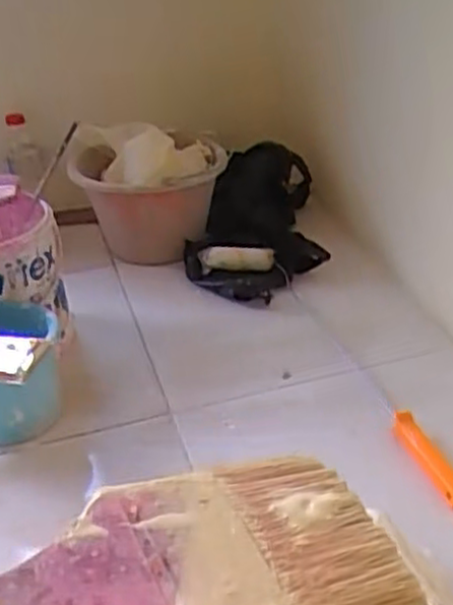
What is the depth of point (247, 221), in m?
1.113
